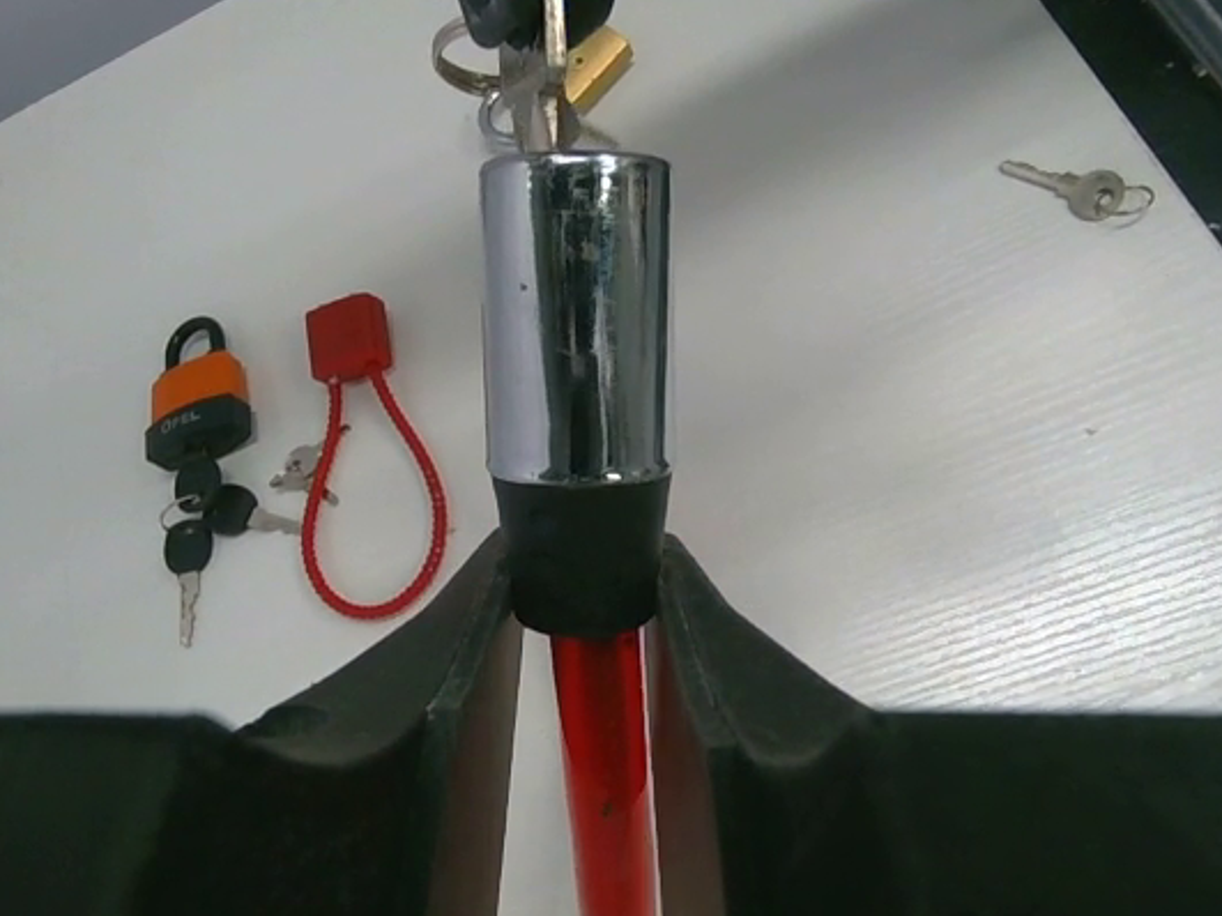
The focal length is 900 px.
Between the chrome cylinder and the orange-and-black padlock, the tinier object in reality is the chrome cylinder.
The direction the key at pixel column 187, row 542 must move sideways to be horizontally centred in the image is right.
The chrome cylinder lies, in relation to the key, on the right side of it in the image.
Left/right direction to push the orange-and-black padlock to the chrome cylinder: right.
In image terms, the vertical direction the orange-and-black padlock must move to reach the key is down.
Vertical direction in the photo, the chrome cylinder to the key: down.
